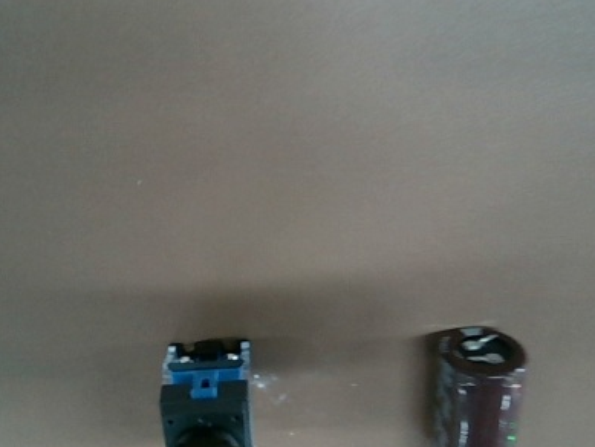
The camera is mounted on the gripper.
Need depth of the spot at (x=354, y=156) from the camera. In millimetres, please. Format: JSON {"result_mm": 195}
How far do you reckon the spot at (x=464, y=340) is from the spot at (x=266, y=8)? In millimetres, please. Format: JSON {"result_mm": 135}
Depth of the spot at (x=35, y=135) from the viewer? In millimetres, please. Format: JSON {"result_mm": 183}
